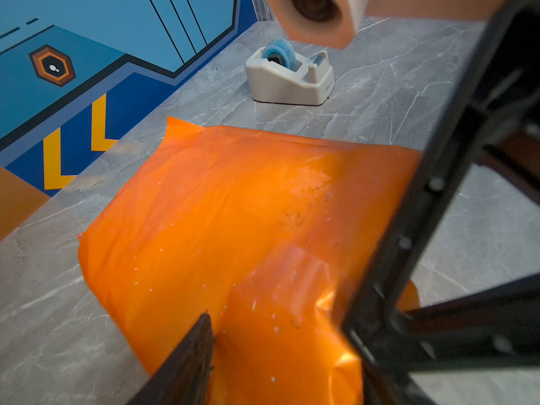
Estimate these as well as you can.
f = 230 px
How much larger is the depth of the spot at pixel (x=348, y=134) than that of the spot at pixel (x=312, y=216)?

14.4 cm

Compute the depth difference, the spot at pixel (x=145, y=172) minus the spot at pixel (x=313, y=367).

10.0 cm

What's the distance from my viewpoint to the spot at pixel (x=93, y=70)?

36.8 cm

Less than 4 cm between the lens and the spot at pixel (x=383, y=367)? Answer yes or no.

No

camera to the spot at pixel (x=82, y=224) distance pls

29.4 cm

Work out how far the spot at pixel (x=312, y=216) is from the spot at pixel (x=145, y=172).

13.1 cm

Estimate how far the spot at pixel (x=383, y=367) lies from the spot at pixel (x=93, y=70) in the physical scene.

49.3 cm

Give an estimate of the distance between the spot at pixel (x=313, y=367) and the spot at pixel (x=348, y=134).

22.8 cm

